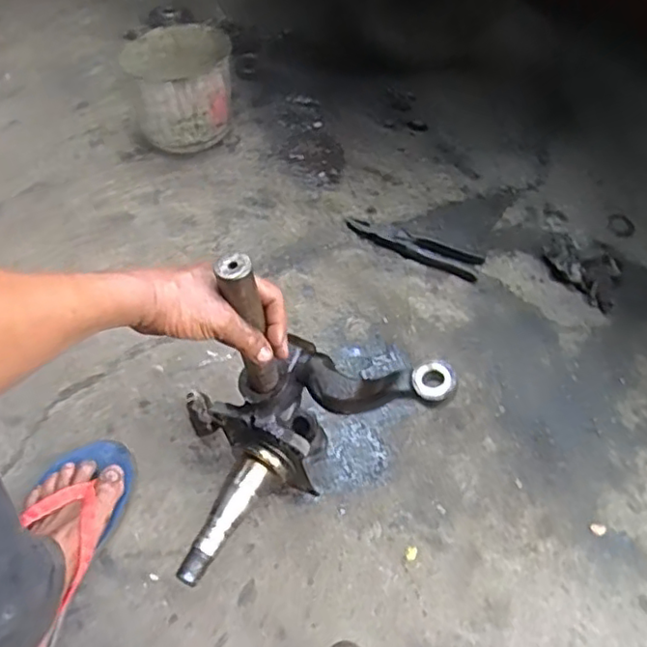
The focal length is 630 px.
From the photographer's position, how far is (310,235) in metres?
0.979

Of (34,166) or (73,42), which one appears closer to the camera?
(34,166)

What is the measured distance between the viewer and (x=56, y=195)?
3.187 feet

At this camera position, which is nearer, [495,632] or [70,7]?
[495,632]

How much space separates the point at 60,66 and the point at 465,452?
3.193ft

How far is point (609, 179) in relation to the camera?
107.6 centimetres

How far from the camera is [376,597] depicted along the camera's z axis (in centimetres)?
69.6

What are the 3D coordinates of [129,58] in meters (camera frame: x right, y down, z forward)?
(-0.310, -0.424, 1.004)

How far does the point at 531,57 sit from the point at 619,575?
921 millimetres

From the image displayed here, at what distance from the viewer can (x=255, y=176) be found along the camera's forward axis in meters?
1.034

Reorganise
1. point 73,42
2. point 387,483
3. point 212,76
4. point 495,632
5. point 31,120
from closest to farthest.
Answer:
point 495,632 → point 387,483 → point 212,76 → point 31,120 → point 73,42

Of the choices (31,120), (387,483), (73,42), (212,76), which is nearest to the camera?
(387,483)

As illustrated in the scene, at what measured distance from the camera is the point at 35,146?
1019 mm

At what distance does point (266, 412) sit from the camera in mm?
623

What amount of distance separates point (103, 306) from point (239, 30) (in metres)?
0.932

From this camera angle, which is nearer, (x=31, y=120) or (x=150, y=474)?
(x=150, y=474)

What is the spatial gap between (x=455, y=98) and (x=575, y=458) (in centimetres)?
68.0

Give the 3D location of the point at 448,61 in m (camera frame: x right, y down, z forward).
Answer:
(0.232, -0.487, 1.165)

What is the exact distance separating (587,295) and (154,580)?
719mm

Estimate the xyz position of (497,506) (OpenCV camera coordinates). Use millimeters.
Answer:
(213, 223, 766)

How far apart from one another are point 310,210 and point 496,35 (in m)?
0.539

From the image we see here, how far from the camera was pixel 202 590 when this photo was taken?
0.683 metres

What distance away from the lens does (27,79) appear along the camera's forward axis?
3.602ft
